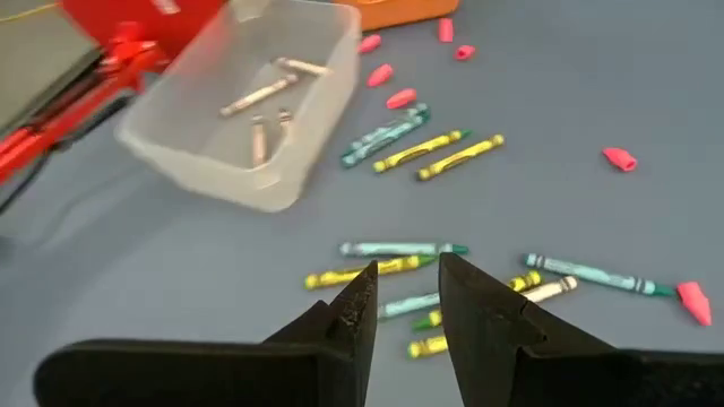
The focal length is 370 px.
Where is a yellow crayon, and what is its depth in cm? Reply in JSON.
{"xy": [436, 169], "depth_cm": 28.9}
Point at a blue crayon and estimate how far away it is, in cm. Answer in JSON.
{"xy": [629, 283], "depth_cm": 23.3}
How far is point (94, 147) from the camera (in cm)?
34.3
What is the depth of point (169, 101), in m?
0.289
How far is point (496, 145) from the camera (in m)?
0.300
